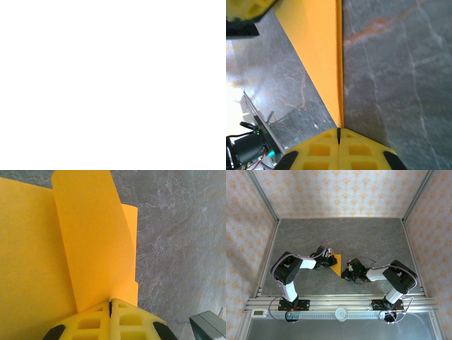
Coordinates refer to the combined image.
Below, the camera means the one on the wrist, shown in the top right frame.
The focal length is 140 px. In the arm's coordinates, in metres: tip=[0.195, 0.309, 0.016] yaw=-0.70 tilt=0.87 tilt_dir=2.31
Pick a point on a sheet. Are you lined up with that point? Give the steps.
Sheet: at (321, 52)
Spot straight below the gripper: (342, 134)
Offset right in the image ≈ -0.019 m
Offset up in the image ≈ 0.053 m
Image right, in the arm's axes = (cos(yaw), sin(yaw)) = (cos(-0.70), sin(-0.70)) = (0.765, -0.644)
Image up, in the arm's axes = (-sin(yaw), cos(yaw)) = (0.644, 0.765)
Move = offset right × image right + offset up × image up = -0.019 × (0.765, -0.644) + 0.053 × (0.644, 0.765) = (0.020, 0.053) m
New position = tip + move = (0.195, 0.309) + (0.020, 0.053) = (0.215, 0.362) m
Length of the move = √(0.020² + 0.053²) = 0.057 m
Lined up (within 0.02 m)? 0.057 ≥ 0.02, so no
